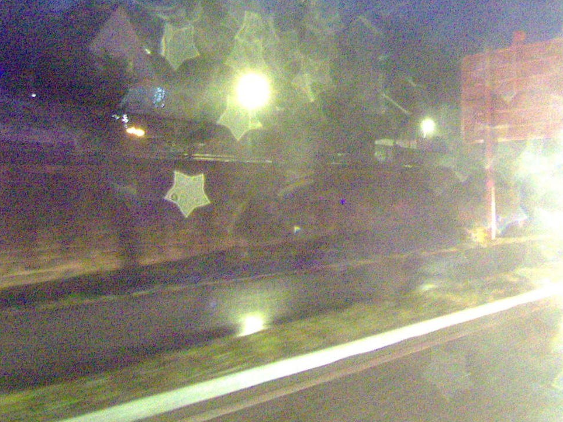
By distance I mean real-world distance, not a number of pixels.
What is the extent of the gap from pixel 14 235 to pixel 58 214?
1.06 m

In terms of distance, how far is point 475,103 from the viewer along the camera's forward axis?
687 inches

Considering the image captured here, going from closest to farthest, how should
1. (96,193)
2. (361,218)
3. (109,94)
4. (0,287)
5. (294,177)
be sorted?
(0,287) < (96,193) < (294,177) < (361,218) < (109,94)

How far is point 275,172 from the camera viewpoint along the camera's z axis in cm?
1859

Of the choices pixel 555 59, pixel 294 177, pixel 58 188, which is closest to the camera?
pixel 58 188

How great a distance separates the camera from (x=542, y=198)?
49953 millimetres

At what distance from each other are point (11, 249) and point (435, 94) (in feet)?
253

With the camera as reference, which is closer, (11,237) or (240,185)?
(11,237)

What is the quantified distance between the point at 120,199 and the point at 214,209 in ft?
11.7

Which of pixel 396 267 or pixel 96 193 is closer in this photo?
pixel 396 267

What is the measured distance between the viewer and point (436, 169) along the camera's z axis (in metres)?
36.2

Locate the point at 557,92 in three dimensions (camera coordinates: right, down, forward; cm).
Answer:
(725, -304, 1594)

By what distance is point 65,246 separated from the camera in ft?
35.0

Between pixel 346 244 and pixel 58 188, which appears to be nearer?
pixel 58 188

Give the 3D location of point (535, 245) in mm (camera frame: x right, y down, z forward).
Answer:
(6247, 789, 15088)

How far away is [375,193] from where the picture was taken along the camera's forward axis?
26.5 m

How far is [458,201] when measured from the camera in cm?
4024

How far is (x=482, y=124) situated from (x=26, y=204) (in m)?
13.2

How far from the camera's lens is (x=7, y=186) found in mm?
9642

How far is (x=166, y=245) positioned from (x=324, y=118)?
134 ft

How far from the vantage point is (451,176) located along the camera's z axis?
128ft

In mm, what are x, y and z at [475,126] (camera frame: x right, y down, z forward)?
(5633, -2389, 17467)

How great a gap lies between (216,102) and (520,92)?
30102mm
